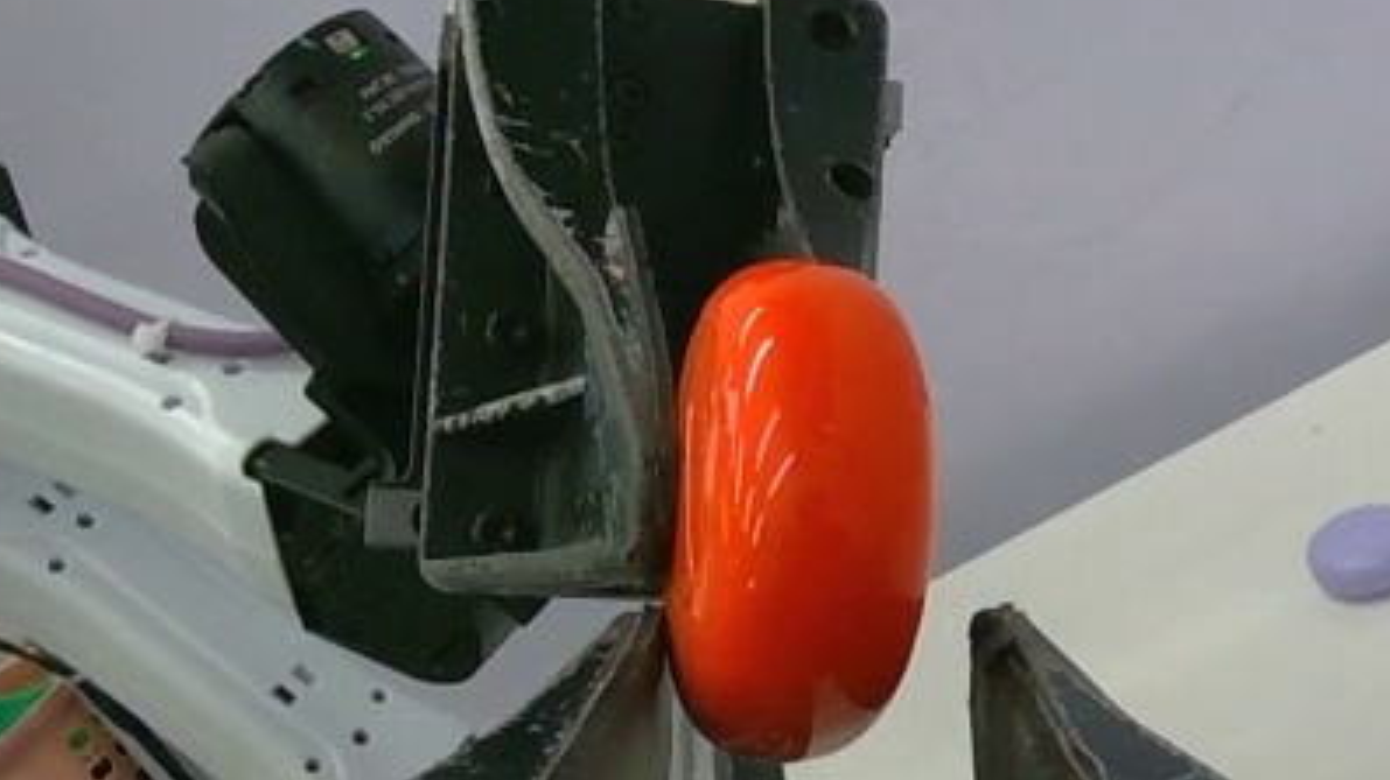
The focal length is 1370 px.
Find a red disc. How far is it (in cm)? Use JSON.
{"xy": [807, 414], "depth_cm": 11.8}
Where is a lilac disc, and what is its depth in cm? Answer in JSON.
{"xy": [1374, 547], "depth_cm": 57.0}
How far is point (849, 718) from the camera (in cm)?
12.5
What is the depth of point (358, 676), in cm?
47.6
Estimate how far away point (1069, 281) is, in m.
0.765
